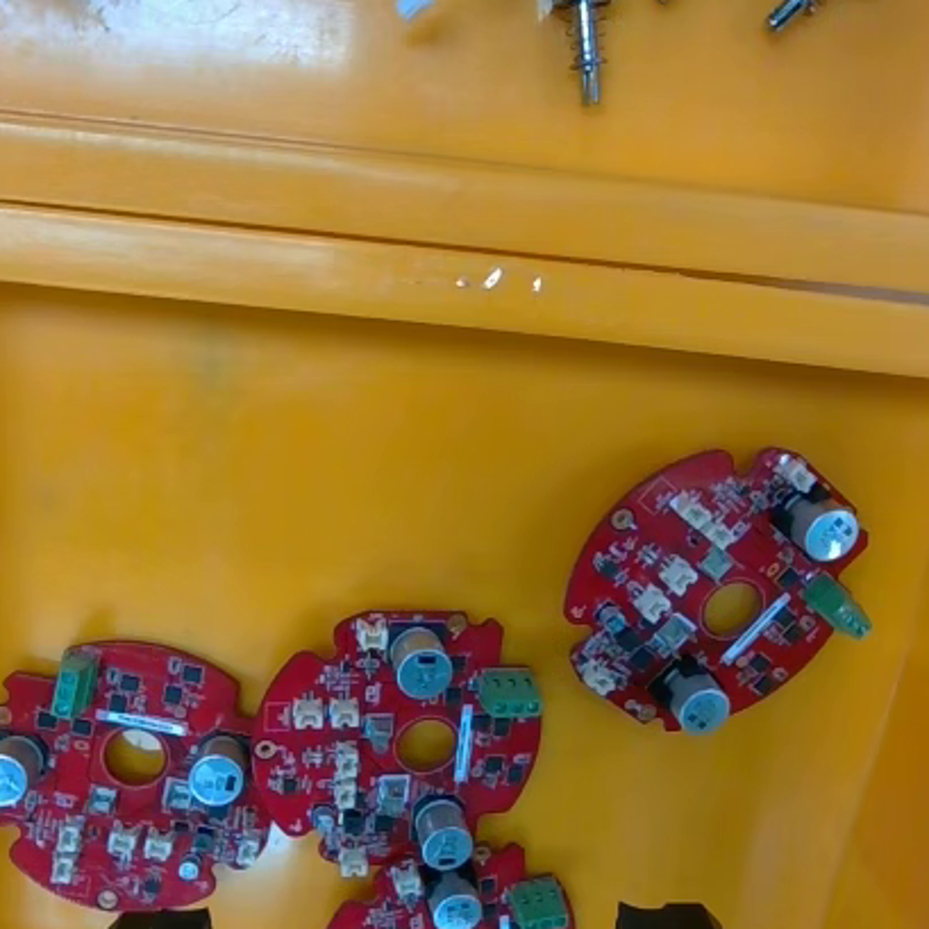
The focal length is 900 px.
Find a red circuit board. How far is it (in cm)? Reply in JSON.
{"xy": [296, 780], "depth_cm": 27.4}
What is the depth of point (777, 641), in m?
0.276
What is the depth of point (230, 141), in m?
0.175
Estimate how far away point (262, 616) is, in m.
0.272
